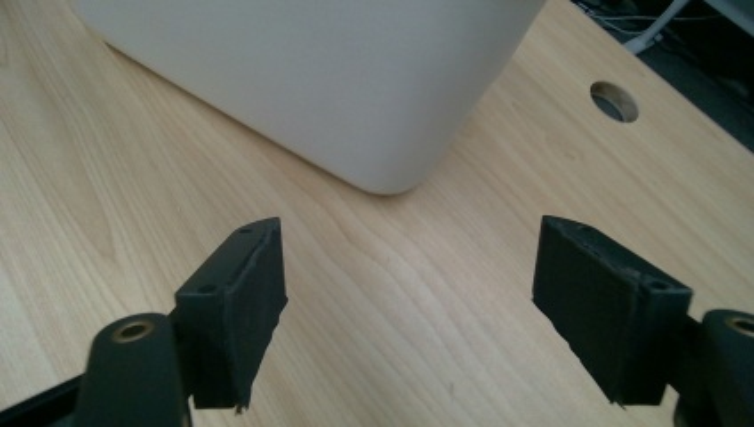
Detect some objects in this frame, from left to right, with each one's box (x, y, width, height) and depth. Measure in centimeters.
1. white plastic box: [76, 0, 468, 194], 16.6 cm
2. white metal table leg: [624, 0, 66, 55], 162.1 cm

